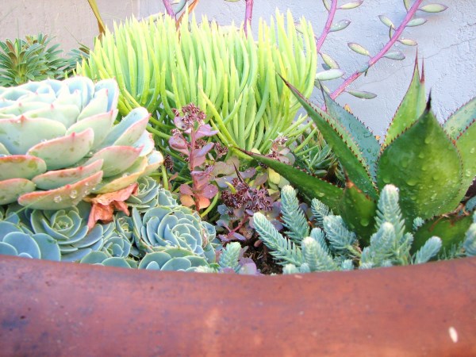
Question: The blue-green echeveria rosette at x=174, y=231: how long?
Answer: around 7.5 cm

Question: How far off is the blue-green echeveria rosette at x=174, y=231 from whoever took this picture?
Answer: around 67.5 cm

